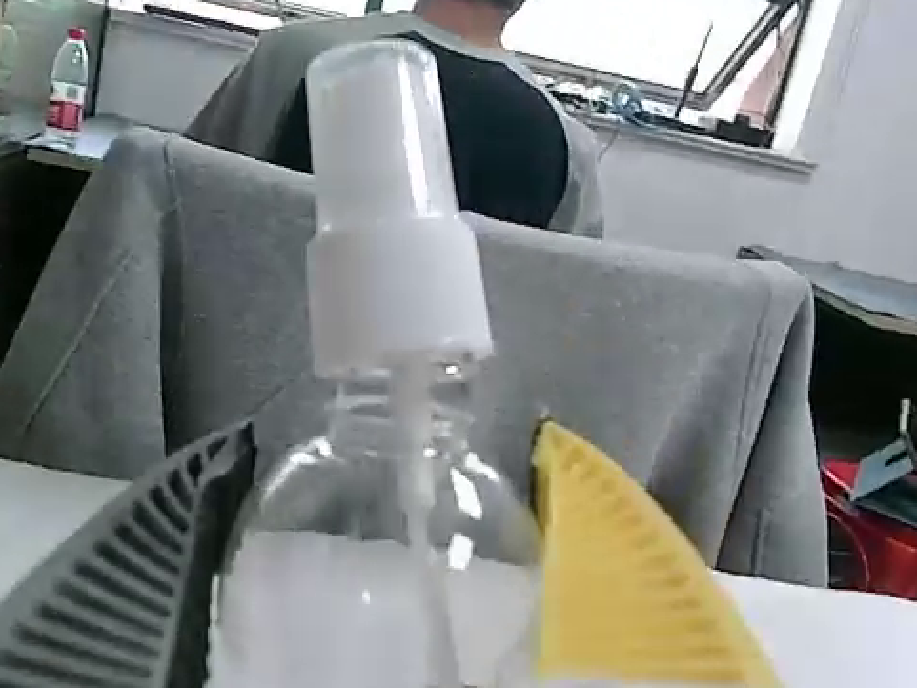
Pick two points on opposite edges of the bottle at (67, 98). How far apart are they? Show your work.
True size ≈ 20.6 cm
Endpoints: (62, 145), (75, 27)
Apparent size = √((75 − 62)² + (145 − 27)²) = 119 px
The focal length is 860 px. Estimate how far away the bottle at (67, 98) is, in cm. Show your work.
Distance from the camera = focal length × true size ÷ apparent size = 860 × 20.6 ÷ 119 = 148.9 cm
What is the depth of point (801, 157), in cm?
220.2
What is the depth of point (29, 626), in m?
0.084
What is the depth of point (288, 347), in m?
0.526
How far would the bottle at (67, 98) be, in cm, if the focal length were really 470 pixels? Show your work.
Distance from the camera = focal length × true size ÷ apparent size = 470 × 20.6 ÷ 119 = 81.4 cm
